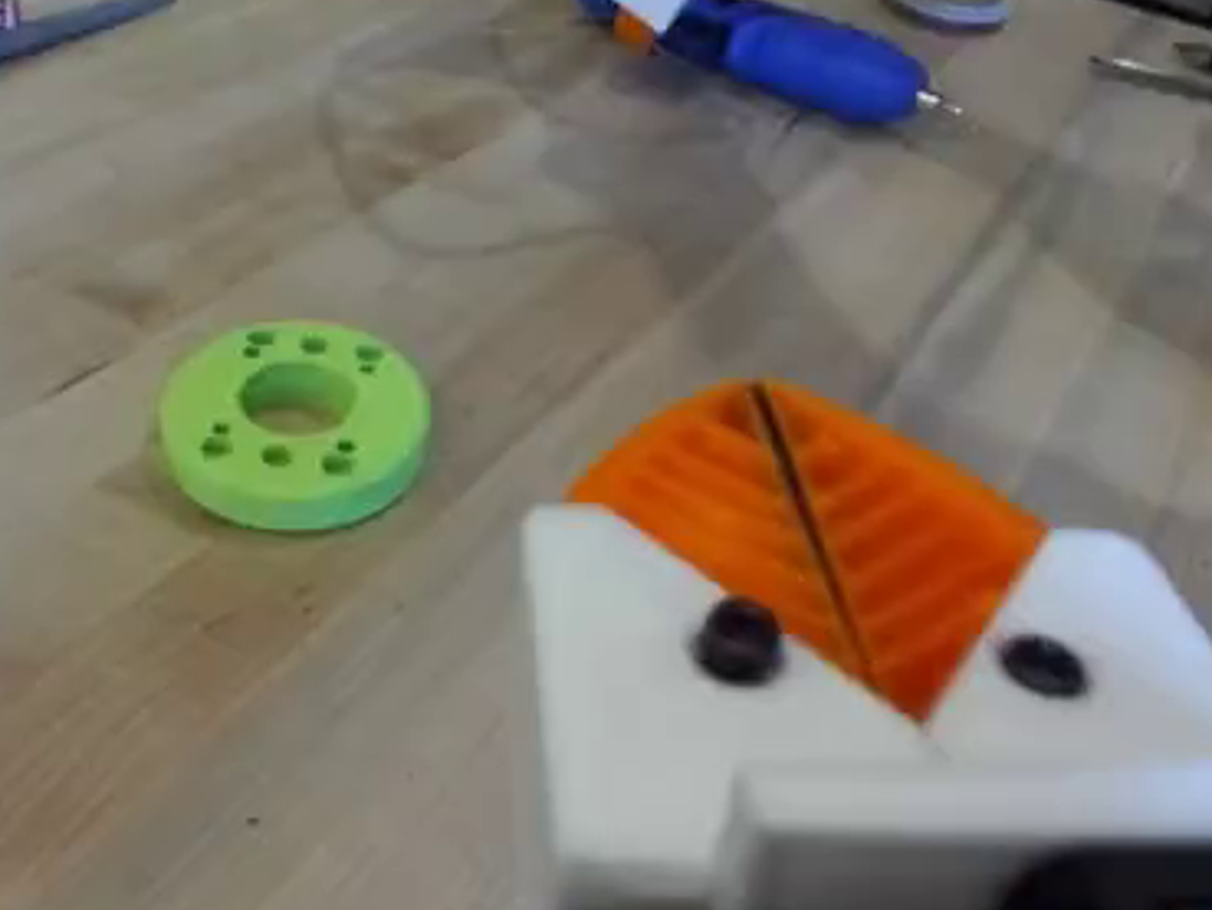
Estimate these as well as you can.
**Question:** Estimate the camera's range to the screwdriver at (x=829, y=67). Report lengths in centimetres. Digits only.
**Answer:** 62.4

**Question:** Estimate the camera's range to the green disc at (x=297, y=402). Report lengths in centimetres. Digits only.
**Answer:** 41.8

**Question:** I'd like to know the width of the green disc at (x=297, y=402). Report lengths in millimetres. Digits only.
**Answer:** 85

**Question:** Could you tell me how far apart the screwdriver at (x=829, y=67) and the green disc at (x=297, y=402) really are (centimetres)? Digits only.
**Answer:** 36.1

